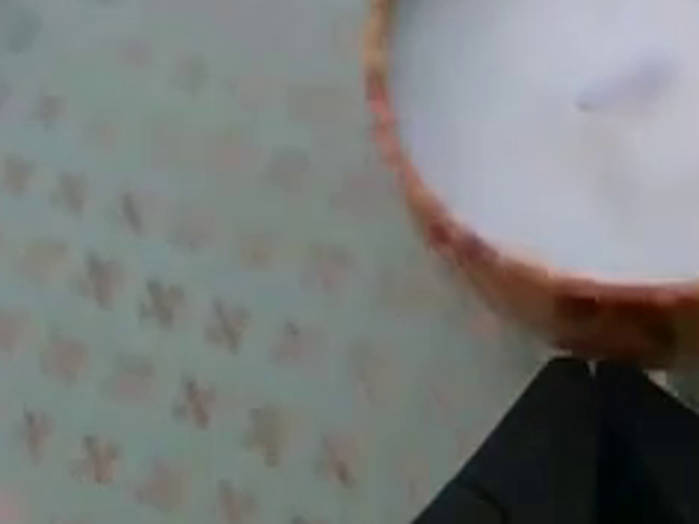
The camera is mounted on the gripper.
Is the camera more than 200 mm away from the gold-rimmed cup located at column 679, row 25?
No.
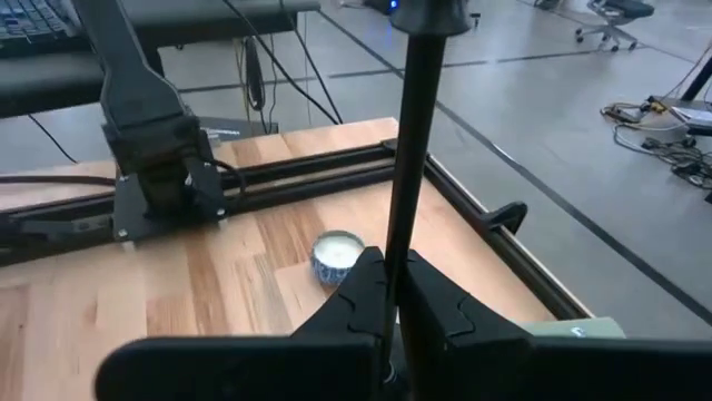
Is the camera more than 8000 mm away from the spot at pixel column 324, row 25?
No.
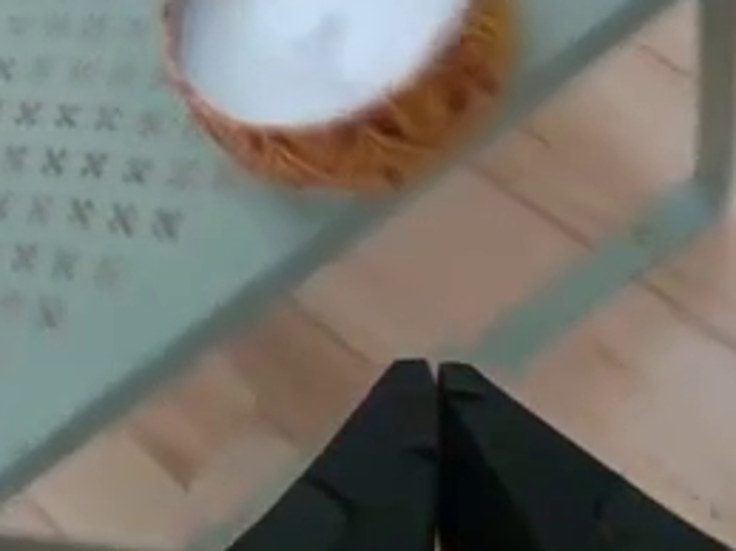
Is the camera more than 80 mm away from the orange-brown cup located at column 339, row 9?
Yes.
